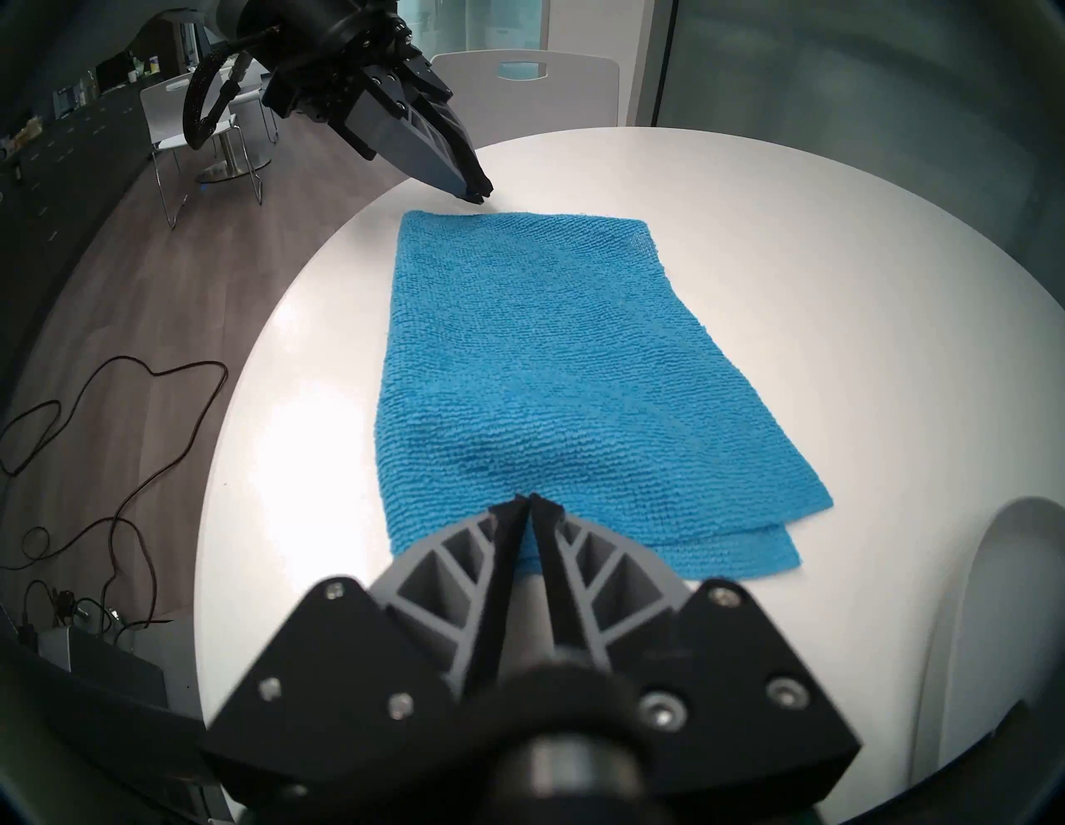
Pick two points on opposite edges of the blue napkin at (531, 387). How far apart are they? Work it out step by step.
Real span ≈ 15.2 cm
Endpoints: (383, 375), (765, 407)
Span in the image = sqrt((765 - 383)^2 + (407 - 375)^2) = 383 px
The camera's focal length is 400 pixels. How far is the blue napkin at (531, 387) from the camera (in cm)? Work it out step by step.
Depth = focal length * real span / span in the image = 400 * 15.2 / 383 = 15.9 cm
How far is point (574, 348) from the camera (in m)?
0.175
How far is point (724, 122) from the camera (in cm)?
88.4
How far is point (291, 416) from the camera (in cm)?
14.5
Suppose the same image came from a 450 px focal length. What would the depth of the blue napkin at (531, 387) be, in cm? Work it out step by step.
Depth = focal length * real span / span in the image = 450 * 15.2 / 383 = 17.9 cm
